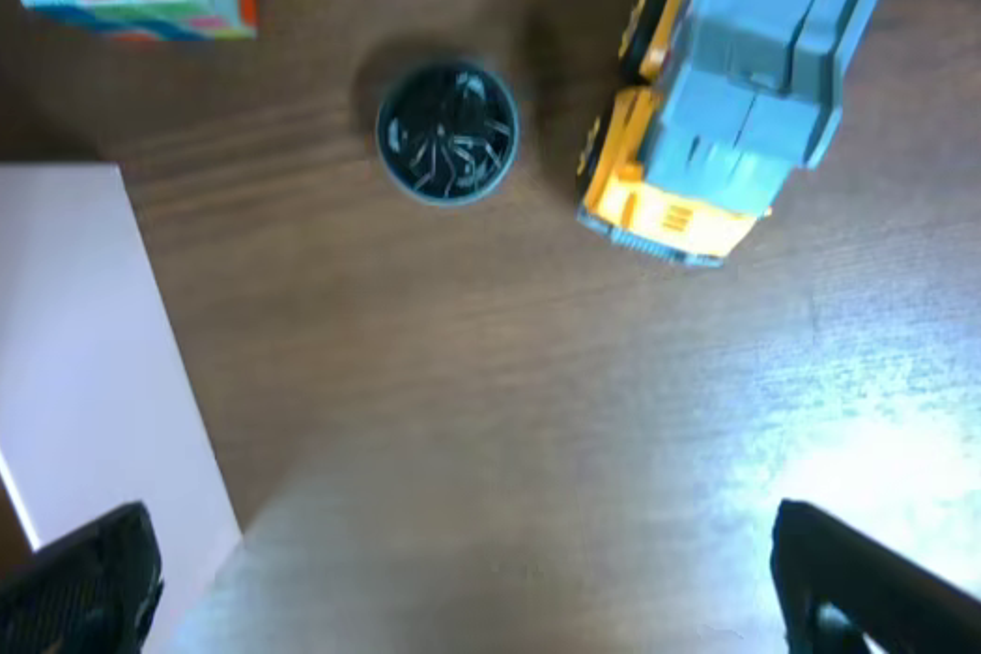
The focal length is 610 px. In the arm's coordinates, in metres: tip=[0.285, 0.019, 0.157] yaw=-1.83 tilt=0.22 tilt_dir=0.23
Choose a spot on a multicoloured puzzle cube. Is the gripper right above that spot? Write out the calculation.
Multicoloured puzzle cube: pixel (131, 10)
Going straight down, the gripper lands at: (493, 307)
Offset right in the image ~ -0.117 m
Offset up in the image ~ 0.107 m
Image right, in the arm's axes = (cos(yaw), sin(yaw)) = (cos(-1.83), sin(-1.83)) = (-0.256, -0.967)
Image up, in the arm's axes = (-sin(yaw), cos(yaw)) = (0.967, -0.256)
Move = offset right * image right + offset up * image up = -0.117 * (-0.256, -0.967) + 0.107 * (0.967, -0.256) = (0.133, 0.086) m
Goal = tip + move = (0.285, 0.019) + (0.133, 0.086) = (0.418, 0.105) m
Distance to move = sqrt(0.133**2 + 0.086**2) = 0.158 m
Lined up (within 0.02 m)? 0.158 >= 0.02, so no
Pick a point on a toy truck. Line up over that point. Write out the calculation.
Toy truck: pixel (739, 47)
Going straight down, the gripper lands at: (493, 307)
Offset right in the image ~ 0.067 m
Offset up in the image ~ 0.090 m
Image right, in the arm's axes = (cos(yaw), sin(yaw)) = (cos(-1.83), sin(-1.83)) = (-0.256, -0.967)
Image up, in the arm's axes = (-sin(yaw), cos(yaw)) = (0.967, -0.256)
Move = offset right * image right + offset up * image up = 0.067 * (-0.256, -0.967) + 0.090 * (0.967, -0.256) = (0.070, -0.088) m
Goal = tip + move = (0.285, 0.019) + (0.070, -0.088) = (0.355, -0.069) m
Distance to move = sqrt(0.070**2 + (-0.088)**2) = 0.112 m
Already lined up (within 0.02 m)? 0.112 >= 0.02, so no
